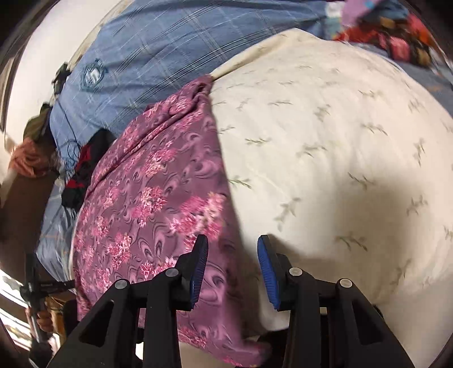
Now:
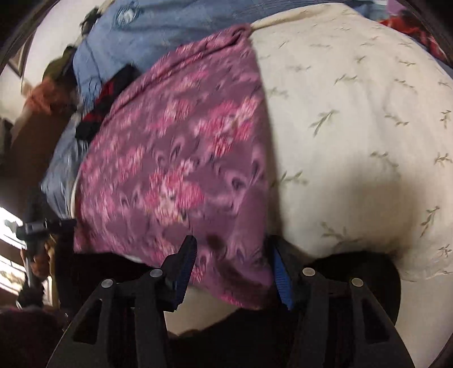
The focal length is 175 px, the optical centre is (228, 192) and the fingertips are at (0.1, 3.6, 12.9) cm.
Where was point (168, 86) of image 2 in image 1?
[140, 163]
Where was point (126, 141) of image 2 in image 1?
[111, 224]
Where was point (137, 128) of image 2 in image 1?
[119, 211]
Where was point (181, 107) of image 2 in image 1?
[155, 198]
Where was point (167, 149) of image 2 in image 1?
[151, 243]
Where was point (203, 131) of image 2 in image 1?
[179, 228]
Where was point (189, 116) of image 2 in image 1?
[163, 210]
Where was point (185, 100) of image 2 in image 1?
[158, 188]
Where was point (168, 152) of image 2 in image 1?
[153, 247]
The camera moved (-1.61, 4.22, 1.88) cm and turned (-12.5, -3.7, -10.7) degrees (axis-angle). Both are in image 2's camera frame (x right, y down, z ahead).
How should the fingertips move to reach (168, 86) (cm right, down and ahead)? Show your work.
Same point in image 1: (140, 163)
Lens distortion: too large to triangulate
Depth ≈ 22.4 cm
Right of the camera ≈ -9.4 cm
Down from the camera ≈ -16.7 cm
Offset = (right, down, depth) − fingertips = (-9.4, -16.7, 22.4) − (0.1, 3.6, 12.9) = (-9.5, -20.3, 9.5) cm
Would closing now pinch that exact spot? no
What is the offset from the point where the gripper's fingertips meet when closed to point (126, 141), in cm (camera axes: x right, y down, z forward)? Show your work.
Same point in image 1: (111, 224)
Lens distortion: too large to triangulate
Depth ≈ 21.2 cm
Right of the camera ≈ -14.7 cm
Down from the camera ≈ -7.4 cm
Offset = (right, down, depth) − fingertips = (-14.7, -7.4, 21.2) − (0.1, 3.6, 12.9) = (-14.8, -11.0, 8.3) cm
Would closing now pinch that exact spot? no
